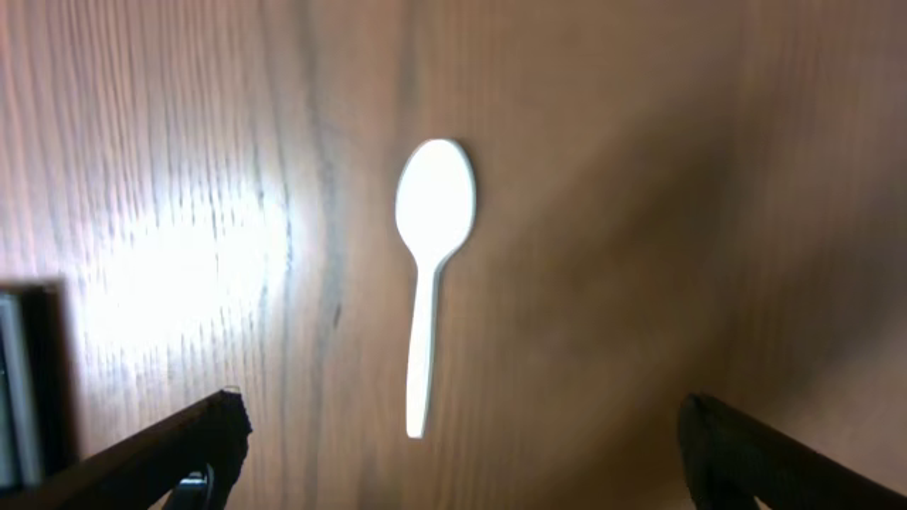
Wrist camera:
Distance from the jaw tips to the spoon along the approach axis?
roughly 166mm
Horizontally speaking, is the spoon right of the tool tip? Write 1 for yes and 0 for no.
0
